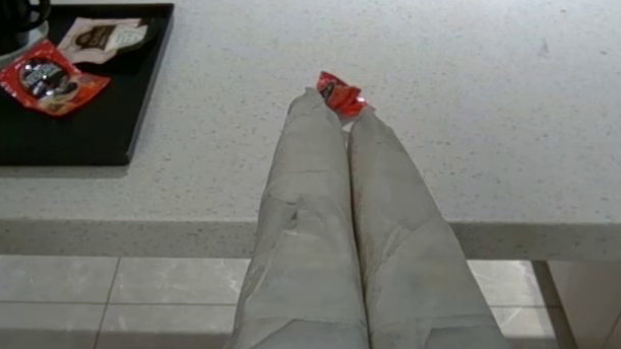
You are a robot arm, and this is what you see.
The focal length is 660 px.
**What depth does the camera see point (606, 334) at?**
123 cm

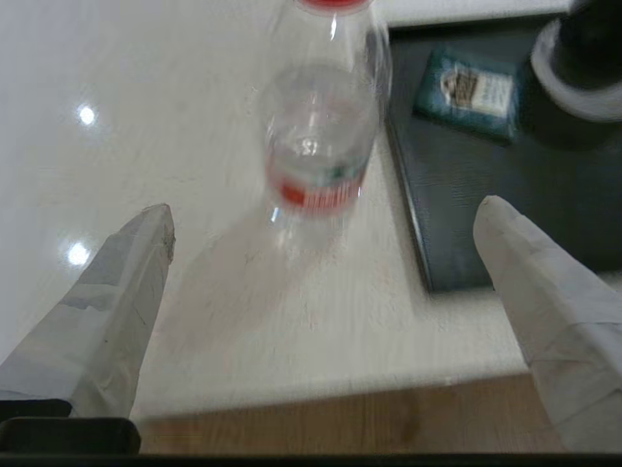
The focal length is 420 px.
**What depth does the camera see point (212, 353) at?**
29 cm

